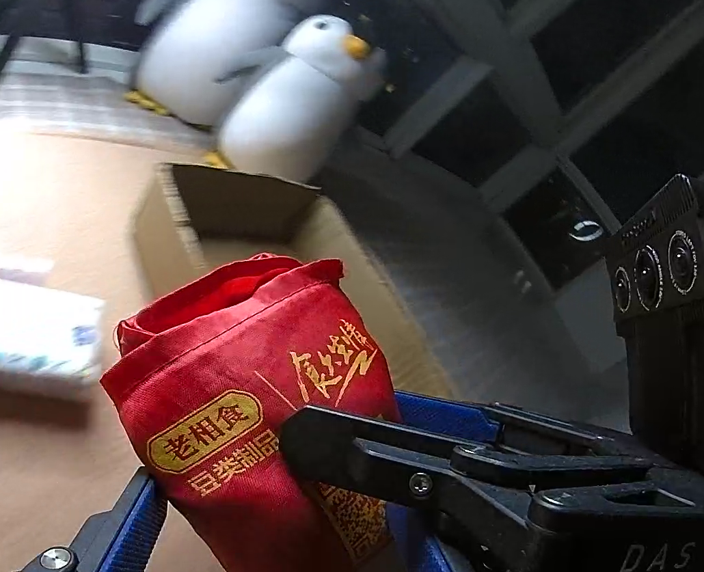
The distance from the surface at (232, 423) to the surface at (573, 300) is 1.46 m.
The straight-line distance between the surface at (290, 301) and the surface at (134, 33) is 0.52 m.
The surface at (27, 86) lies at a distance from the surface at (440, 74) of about 0.82 m.
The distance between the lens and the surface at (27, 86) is 0.32 m.
